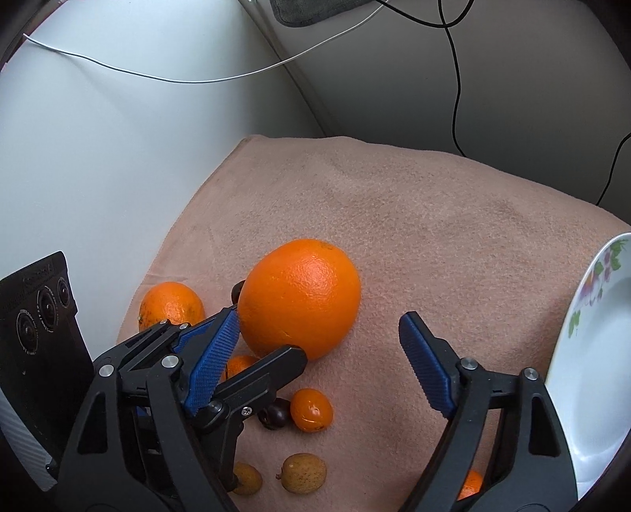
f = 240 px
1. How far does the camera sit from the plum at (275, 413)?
119 mm
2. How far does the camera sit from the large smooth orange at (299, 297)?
110 mm
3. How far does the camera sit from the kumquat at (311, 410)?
112 mm
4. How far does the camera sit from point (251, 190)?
255 mm
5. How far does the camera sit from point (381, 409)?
112 mm
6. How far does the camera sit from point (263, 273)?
121 mm
